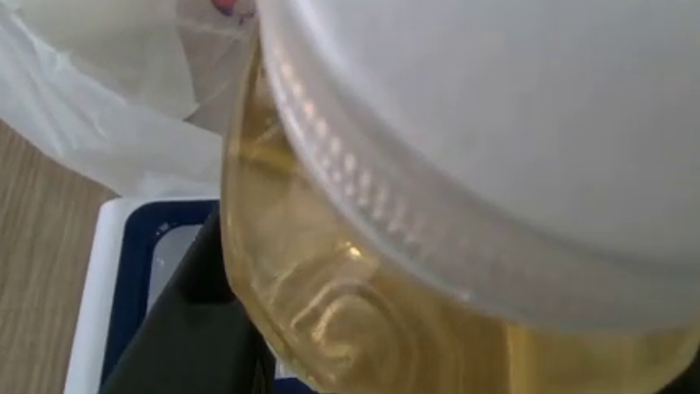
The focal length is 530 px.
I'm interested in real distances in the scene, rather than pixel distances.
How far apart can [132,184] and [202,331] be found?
19.1 cm

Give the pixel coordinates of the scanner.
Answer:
(126,300)

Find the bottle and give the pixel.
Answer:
(411, 316)

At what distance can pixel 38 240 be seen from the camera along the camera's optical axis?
0.882 feet

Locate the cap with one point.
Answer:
[573,72]

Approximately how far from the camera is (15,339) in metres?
0.25

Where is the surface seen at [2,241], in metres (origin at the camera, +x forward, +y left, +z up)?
(0.268, 0.169, -0.022)

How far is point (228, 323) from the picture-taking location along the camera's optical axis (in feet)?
0.27

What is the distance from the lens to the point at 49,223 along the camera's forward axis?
0.894ft

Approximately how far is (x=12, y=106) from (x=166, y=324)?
0.25 m

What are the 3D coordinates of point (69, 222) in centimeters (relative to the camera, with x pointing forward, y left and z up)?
(27.3, 14.0, -1.2)

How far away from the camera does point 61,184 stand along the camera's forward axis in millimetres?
282

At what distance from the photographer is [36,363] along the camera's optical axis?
9.54 inches

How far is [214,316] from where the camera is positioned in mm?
83

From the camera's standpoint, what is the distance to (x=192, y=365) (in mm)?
77
